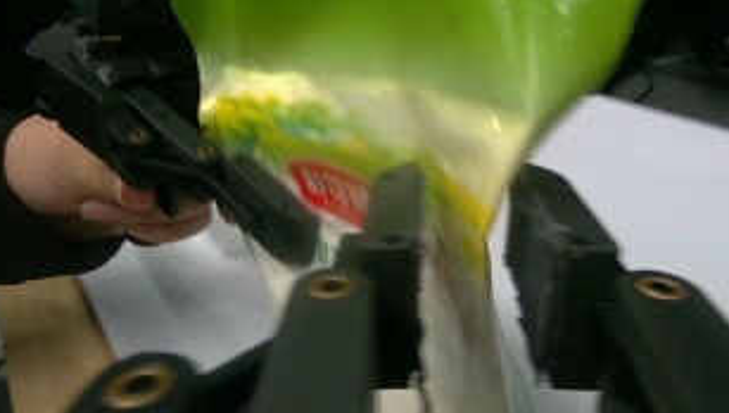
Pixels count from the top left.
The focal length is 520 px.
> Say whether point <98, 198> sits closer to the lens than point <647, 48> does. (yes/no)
yes
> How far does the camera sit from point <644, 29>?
188.3 centimeters
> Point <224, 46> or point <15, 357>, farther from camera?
point <15, 357>
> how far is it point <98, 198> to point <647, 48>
219.2 centimeters
